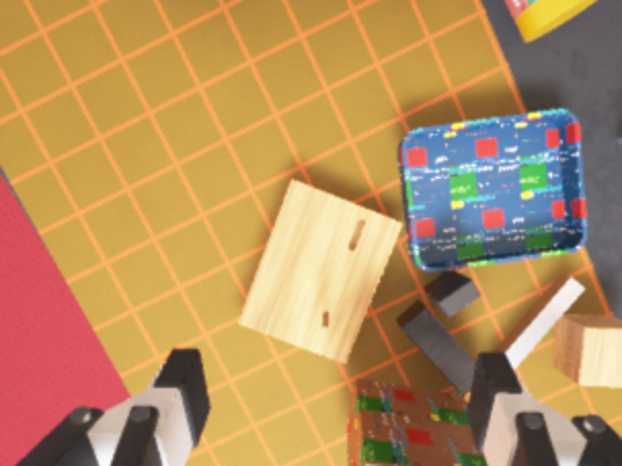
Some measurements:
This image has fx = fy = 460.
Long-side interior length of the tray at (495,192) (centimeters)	11.3
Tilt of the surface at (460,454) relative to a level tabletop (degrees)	90
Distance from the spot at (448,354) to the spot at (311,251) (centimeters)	12.0
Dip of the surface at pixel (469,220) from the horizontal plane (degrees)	0
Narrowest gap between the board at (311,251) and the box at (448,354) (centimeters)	2.5
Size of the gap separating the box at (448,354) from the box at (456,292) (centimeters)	0.6
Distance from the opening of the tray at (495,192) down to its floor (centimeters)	2.3
